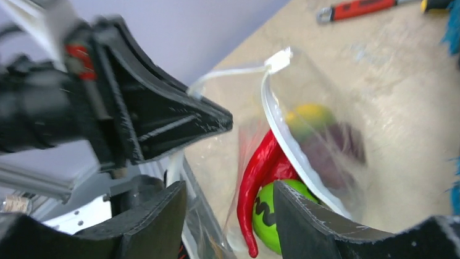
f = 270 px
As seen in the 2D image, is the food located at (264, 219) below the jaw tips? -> Yes
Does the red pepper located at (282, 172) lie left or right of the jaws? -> Right
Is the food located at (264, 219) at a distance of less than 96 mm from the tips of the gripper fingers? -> No
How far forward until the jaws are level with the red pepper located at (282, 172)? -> 93 mm
